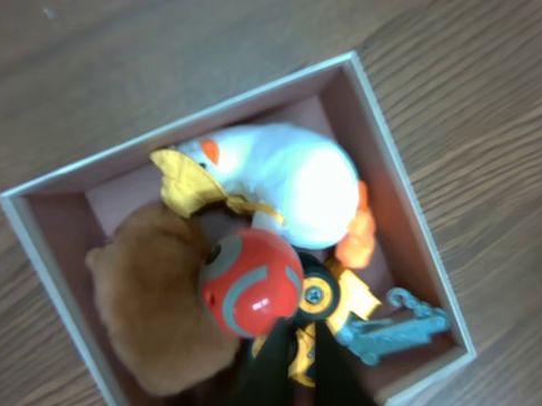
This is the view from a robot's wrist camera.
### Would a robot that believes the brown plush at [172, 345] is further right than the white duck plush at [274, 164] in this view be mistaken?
yes

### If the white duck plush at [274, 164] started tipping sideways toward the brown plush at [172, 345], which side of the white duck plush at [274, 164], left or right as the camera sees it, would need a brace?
left

